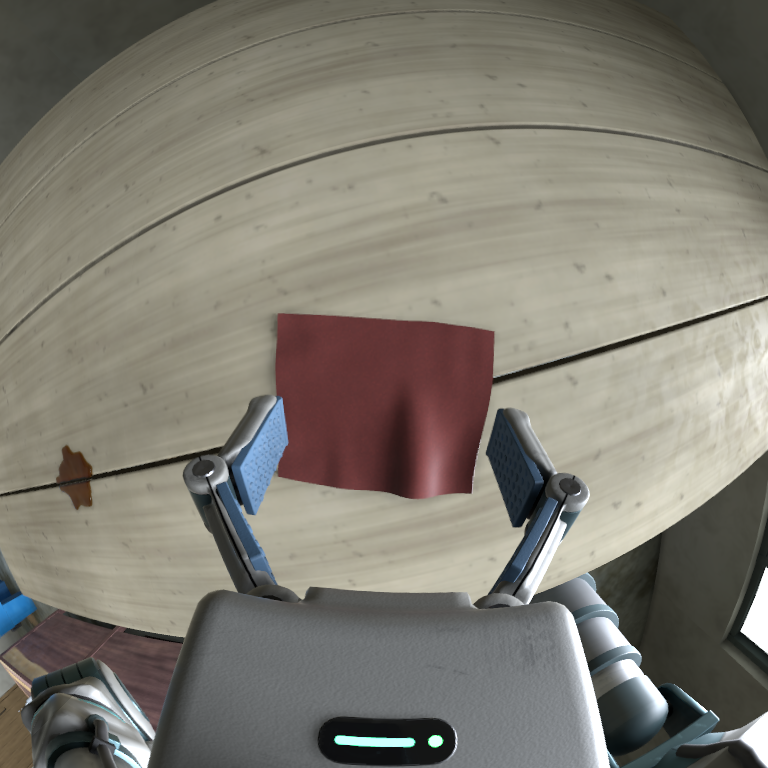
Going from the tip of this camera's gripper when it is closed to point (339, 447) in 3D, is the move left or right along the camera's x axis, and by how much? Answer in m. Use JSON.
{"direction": "left", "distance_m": 0.032}

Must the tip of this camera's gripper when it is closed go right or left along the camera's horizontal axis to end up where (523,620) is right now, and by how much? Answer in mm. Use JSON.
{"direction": "right", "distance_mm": 22}

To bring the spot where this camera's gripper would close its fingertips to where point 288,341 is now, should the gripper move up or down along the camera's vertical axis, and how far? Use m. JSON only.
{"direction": "up", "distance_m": 0.048}

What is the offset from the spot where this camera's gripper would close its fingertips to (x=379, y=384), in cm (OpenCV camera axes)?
(-0.5, -1.9, 8.5)

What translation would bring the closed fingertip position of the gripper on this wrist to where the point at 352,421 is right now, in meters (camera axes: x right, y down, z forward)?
(-0.023, 0.006, 0.087)

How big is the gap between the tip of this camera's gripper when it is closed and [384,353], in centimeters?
9.3

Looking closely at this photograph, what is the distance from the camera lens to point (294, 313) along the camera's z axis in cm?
21.9

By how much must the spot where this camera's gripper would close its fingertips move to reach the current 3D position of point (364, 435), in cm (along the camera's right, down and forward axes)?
(-1.5, 1.5, 8.7)

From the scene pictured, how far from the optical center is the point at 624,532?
0.743ft

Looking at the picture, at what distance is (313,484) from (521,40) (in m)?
0.482

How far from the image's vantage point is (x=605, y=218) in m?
0.210

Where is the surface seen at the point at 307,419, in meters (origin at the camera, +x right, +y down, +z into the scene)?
(-0.052, 0.024, 0.222)

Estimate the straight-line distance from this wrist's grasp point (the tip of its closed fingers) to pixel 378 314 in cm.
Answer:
10.6

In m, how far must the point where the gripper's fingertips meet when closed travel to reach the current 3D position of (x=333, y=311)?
0.113

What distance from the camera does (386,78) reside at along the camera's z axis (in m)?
0.204

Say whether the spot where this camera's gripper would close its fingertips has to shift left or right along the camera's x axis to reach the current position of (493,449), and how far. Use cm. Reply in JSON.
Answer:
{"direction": "right", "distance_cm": 4.4}

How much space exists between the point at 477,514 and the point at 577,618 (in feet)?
0.993

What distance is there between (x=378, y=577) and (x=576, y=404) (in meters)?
0.202

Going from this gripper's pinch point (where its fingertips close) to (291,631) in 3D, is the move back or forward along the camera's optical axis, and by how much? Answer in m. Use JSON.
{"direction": "back", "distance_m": 0.093}

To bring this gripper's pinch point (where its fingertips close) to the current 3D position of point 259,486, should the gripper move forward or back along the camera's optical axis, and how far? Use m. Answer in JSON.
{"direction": "back", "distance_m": 0.026}
